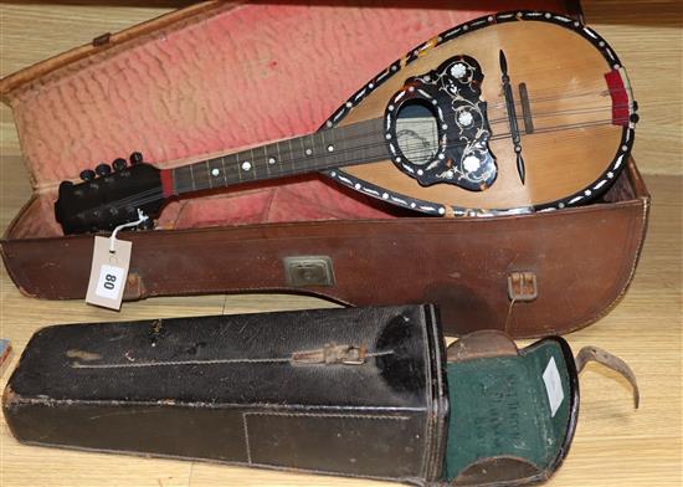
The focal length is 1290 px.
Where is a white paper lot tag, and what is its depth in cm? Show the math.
Position in the image: (108, 272)
Edges: (103, 306), (114, 239)
Span in the image = √((114 - 103)² + (306 - 239)²) = 68 px
Physical span ≈ 6.9 cm
Distance = focal length × physical span / span in the image = 1290 × 6.9 / 68 = 130.9 cm
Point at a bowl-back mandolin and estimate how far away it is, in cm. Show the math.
Position in the image: (427, 131)
Edges: (55, 205), (631, 96)
Span in the image = √((631 - 55)² + (205 - 96)²) = 586 px
Physical span ≈ 57.2 cm
Distance = focal length × physical span / span in the image = 1290 × 57.2 / 586 = 125.9 cm
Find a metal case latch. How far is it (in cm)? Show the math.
Position in the image: (308, 271)
Edges: (284, 270), (333, 272)
Span in the image = √((333 - 284)² + (272 - 270)²) = 49 px
Physical span ≈ 4.8 cm
Distance = focal length × physical span / span in the image = 1290 × 4.8 / 49 = 126.4 cm
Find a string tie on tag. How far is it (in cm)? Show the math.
Position in the image: (126, 226)
Edges: (109, 245), (143, 213)
Span in the image = √((143 - 109)² + (245 - 213)²) = 47 px
Physical span ≈ 4.7 cm
Distance = focal length × physical span / span in the image = 1290 × 4.7 / 47 = 129.0 cm
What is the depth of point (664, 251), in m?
1.402
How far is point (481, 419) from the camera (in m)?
1.194
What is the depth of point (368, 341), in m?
1.178
